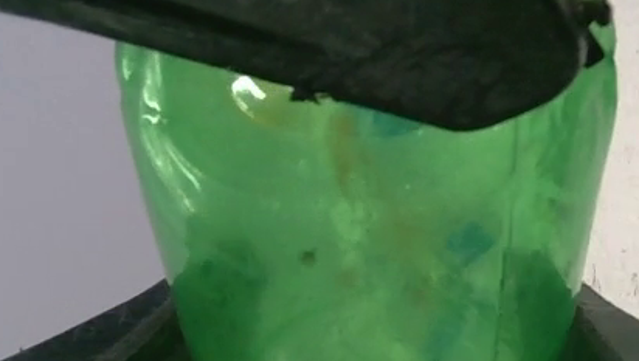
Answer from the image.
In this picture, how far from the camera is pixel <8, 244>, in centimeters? 65.2cm
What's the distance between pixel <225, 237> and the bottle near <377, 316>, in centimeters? 2.1cm
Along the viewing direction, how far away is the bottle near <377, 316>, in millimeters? 84mm
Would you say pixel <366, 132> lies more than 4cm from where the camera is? yes
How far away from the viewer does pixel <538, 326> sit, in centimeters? 9.1cm
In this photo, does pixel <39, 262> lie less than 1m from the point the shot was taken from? yes
